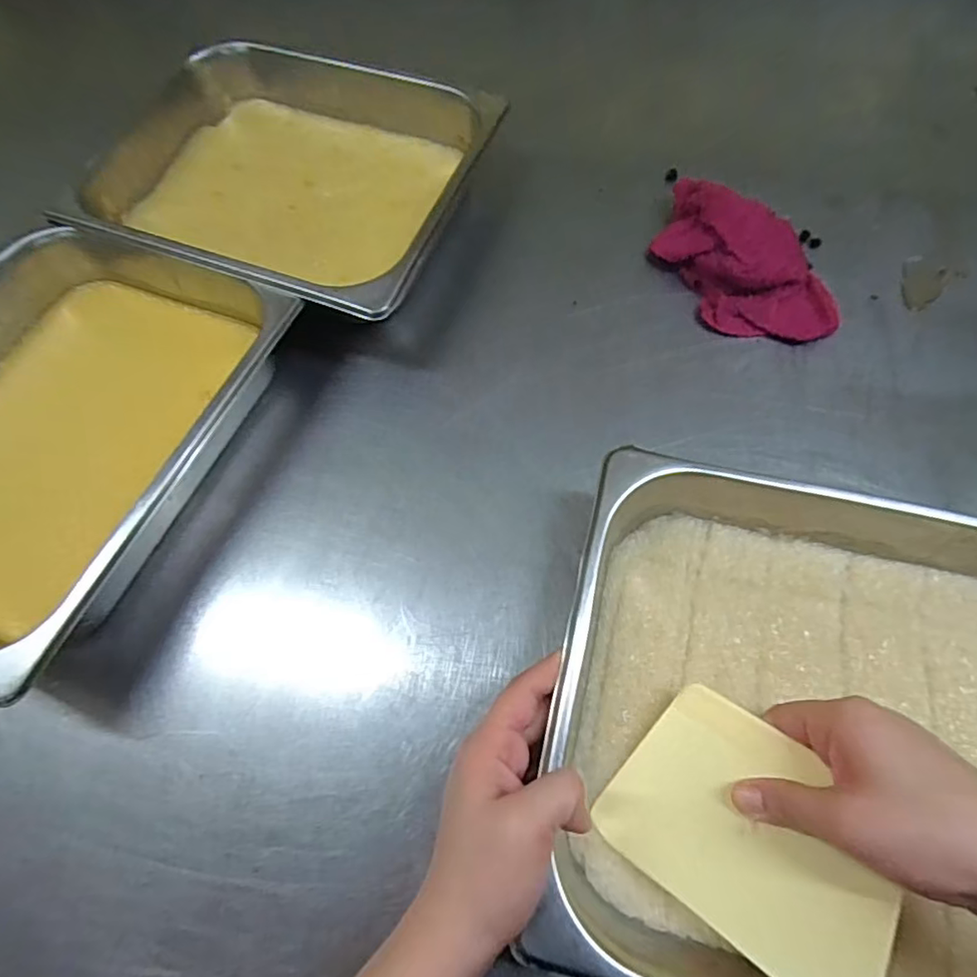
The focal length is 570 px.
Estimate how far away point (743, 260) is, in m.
0.448
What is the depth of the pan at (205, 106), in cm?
50.9
